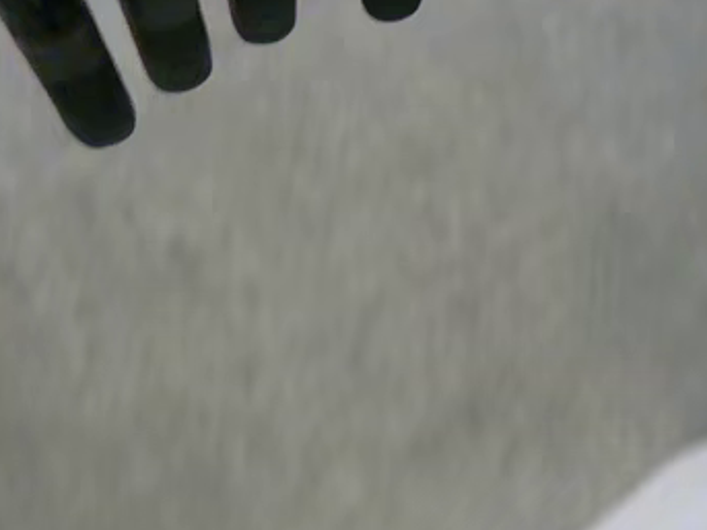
Input: What distance is the spot at 462,79 from the camera at?
Output: ~876 millimeters.
Input: Measure the spot at 462,79 to the spot at 664,275, straight line.
Output: ~337 millimeters.
Input: The spot at 252,147 — depth?
Output: ~728 millimeters.
Input: If I'm looking through this camera, how far away is the spot at 664,275?
Output: ~944 millimeters.
Input: Which sits further from the lens, the spot at 262,359 or the spot at 405,128?
Output: The spot at 405,128.
Input: Which has the larger depth value, the spot at 217,242 or the spot at 530,207?
Output: The spot at 530,207.
